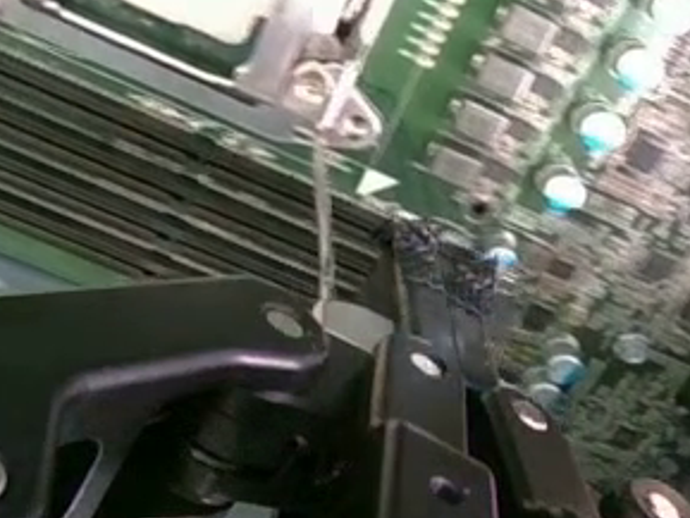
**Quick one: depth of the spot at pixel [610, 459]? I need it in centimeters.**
Roughly 24.0 cm.

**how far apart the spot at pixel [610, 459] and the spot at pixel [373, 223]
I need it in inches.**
Roughly 3.6 in.

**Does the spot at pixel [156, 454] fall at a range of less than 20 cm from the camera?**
Yes.

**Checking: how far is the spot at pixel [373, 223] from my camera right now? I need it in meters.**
Roughly 0.211 m.

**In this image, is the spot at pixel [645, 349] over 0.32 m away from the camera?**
No.

